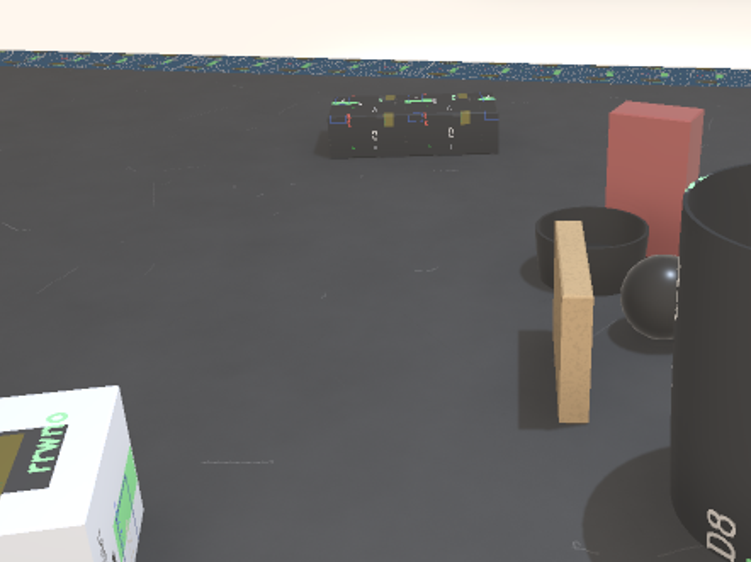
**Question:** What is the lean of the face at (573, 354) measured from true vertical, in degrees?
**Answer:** 0°

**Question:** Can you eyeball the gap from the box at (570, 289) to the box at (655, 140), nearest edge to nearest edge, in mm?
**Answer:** 100mm

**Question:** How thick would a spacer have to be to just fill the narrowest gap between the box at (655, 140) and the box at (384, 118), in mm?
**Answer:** 172mm

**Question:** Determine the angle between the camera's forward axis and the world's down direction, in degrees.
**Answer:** 65°

